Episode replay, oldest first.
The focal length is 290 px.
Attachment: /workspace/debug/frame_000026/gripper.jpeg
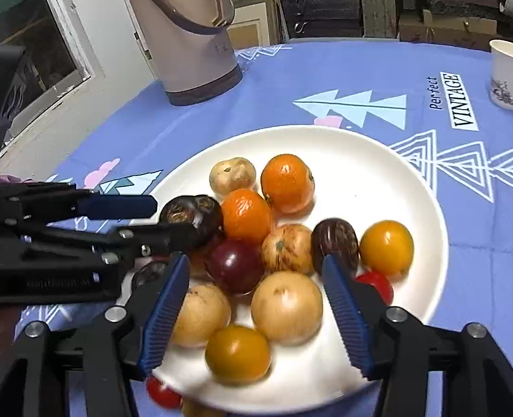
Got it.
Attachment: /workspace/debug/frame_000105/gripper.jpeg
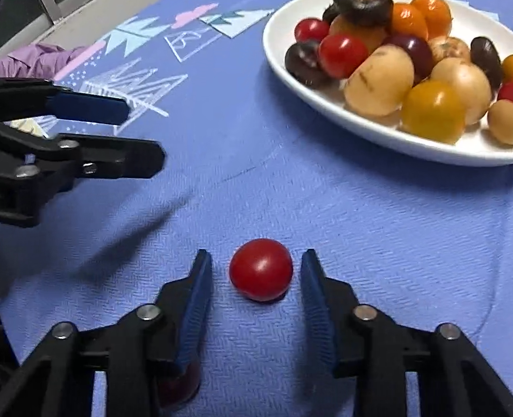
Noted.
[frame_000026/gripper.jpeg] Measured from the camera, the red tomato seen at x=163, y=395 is 15.0cm away.
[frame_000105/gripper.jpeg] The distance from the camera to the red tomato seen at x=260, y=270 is 11.5cm.
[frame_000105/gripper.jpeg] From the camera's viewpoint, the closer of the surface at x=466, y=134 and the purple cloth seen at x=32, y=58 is the surface at x=466, y=134.
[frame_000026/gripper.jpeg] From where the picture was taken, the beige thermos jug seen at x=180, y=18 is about 36.4cm away.
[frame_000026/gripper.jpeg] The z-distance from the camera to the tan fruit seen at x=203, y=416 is 13.9cm.
